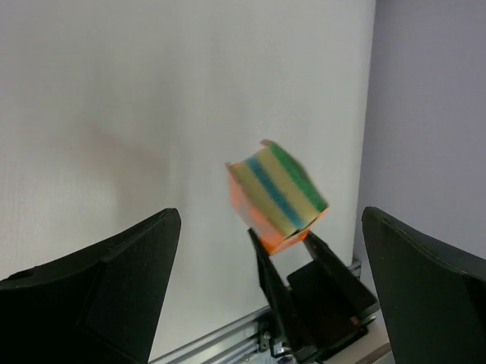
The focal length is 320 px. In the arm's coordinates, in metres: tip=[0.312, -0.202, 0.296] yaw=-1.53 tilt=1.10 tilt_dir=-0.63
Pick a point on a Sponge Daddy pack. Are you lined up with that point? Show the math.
Sponge Daddy pack: at (275, 198)
Going straight down, the gripper lands at: (65, 177)
Error right in the image ≈ 0.075 m
Error up in the image ≈ -0.008 m
Image right, in the arm's axes = (cos(yaw), sin(yaw)) = (cos(-1.53), sin(-1.53)) = (0.041, -0.999)
Image up, in the arm's axes = (-sin(yaw), cos(yaw)) = (0.999, 0.041)
Move = error right * image right + error up * image up = 0.075 * (0.041, -0.999) + (-0.008) * (0.999, 0.041) = (-0.005, -0.075) m
Goal = tip + move = (0.312, -0.202) + (-0.005, -0.075) = (0.307, -0.277) m
Length of the move = sqrt((-0.005)^2 + (-0.075)^2) = 0.075 m
Lined up (within 0.02 m)? 0.075 >= 0.02, so no
